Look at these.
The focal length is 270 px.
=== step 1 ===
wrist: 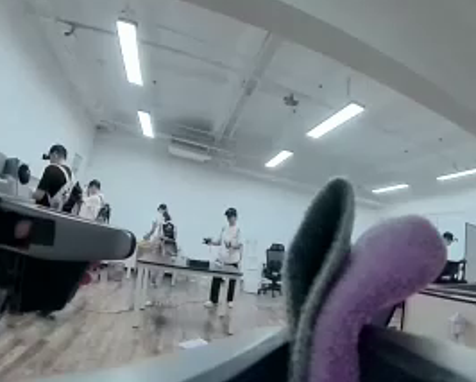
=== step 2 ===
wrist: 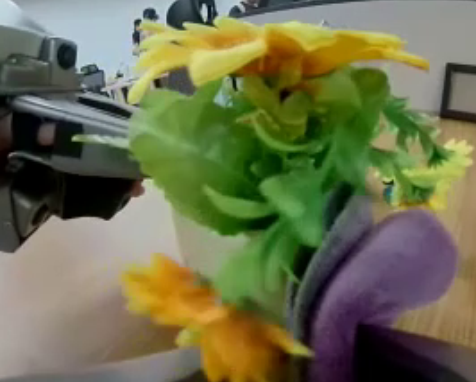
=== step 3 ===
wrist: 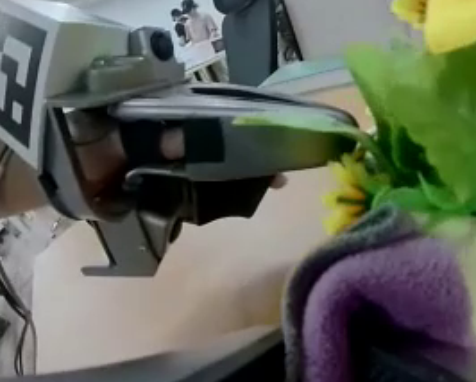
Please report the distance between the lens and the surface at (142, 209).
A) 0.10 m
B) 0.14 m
B) 0.14 m
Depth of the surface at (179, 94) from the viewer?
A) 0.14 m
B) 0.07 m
A) 0.14 m
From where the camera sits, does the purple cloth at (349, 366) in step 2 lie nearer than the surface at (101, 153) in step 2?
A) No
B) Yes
B) Yes
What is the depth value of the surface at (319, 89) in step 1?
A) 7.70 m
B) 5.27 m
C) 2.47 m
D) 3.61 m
D) 3.61 m
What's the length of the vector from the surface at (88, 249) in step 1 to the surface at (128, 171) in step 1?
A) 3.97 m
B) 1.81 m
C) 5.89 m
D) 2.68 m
C) 5.89 m
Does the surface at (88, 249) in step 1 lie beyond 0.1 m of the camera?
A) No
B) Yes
B) Yes
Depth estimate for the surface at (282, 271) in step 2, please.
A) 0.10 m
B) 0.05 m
A) 0.10 m
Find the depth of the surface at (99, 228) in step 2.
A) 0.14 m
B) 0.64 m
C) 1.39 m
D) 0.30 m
D) 0.30 m
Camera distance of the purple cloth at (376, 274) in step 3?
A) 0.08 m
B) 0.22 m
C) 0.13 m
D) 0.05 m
A) 0.08 m
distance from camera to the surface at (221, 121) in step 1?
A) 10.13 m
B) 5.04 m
B) 5.04 m
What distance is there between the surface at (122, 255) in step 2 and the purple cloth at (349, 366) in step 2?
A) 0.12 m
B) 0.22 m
B) 0.22 m
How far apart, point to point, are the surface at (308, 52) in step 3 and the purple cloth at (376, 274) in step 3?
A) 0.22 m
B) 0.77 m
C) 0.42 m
B) 0.77 m
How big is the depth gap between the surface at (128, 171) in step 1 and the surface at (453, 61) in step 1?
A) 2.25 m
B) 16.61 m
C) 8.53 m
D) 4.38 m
D) 4.38 m
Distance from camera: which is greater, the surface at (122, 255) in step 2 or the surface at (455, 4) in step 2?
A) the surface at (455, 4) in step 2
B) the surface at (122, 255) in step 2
A) the surface at (455, 4) in step 2
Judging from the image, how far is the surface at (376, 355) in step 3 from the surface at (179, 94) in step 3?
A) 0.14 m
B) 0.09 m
A) 0.14 m
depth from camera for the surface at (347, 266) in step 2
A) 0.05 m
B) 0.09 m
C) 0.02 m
B) 0.09 m
